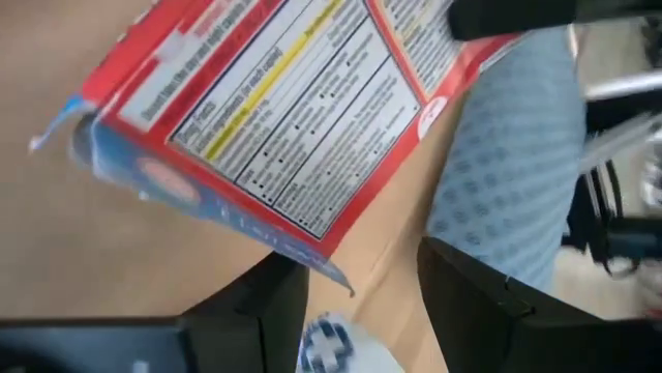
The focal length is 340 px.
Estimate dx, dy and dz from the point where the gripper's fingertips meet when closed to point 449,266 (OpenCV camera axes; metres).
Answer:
(0.018, -0.001, -0.028)

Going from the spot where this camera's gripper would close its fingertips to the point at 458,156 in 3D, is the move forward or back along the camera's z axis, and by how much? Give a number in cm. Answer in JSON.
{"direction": "forward", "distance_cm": 13.9}

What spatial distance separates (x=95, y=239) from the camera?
0.127 meters

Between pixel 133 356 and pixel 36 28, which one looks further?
pixel 36 28

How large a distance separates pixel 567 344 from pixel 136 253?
0.147 m

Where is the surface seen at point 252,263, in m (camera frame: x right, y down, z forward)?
(-0.042, 0.038, 0.173)

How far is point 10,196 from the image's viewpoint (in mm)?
109

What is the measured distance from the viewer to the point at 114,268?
132 mm

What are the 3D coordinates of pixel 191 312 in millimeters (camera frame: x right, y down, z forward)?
(-26, 22, 61)

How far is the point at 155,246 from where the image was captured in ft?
0.468

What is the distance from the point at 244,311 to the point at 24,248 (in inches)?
4.02

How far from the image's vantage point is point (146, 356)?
0.036 m

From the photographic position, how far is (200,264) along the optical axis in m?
0.155

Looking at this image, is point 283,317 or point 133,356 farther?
point 283,317

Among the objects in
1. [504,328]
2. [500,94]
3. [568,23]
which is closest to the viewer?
[504,328]

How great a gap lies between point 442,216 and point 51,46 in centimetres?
22.8

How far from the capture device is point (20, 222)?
0.110 m

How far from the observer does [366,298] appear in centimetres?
22.9

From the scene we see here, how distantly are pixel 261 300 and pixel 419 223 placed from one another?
21.6cm

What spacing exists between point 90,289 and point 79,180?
0.136 feet

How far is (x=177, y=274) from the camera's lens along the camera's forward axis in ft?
0.486

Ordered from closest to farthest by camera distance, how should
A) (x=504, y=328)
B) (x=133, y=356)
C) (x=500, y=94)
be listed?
1. (x=133, y=356)
2. (x=504, y=328)
3. (x=500, y=94)

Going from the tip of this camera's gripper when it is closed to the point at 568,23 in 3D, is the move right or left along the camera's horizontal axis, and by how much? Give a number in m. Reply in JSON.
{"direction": "right", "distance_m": 0.067}

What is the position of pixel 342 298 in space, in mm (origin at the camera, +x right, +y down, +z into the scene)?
(6, 70, 216)

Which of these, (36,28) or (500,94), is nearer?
(36,28)

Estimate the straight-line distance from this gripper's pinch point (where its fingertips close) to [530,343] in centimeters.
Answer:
6.0

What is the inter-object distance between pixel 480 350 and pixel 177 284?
12.8 centimetres
